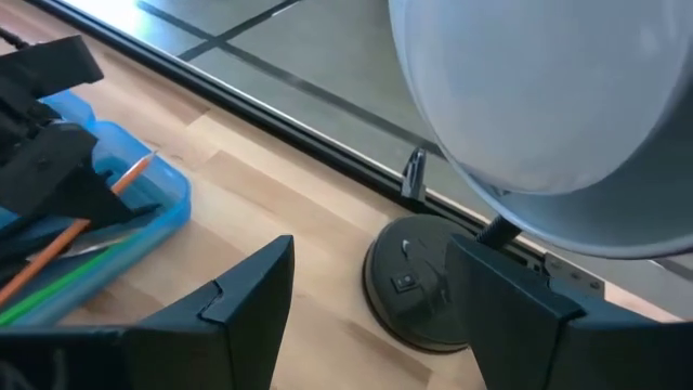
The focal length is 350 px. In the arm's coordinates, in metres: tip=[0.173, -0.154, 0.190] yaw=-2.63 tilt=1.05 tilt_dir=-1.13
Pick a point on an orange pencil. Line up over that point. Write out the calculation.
Orange pencil: pixel (20, 280)
Where the gripper would land: (322, 388)
Error right in the picture ≈ -0.234 m
Error up in the picture ≈ 0.060 m
Picture right, in the arm's axes = (cos(yaw), sin(yaw)) = (cos(-2.63), sin(-2.63)) = (-0.872, -0.490)
Picture up, in the arm's axes = (-sin(yaw), cos(yaw)) = (0.490, -0.872)
Move = error right · picture right + error up · picture up = -0.234 · (-0.872, -0.490) + 0.060 · (0.490, -0.872) = (0.233, 0.062) m
New position = tip + move = (0.173, -0.154) + (0.233, 0.062) = (0.406, -0.092) m
Length of the move = √(0.233² + 0.062²) = 0.241 m
Already lined up (within 0.02 m)? 0.241 ≥ 0.02, so no
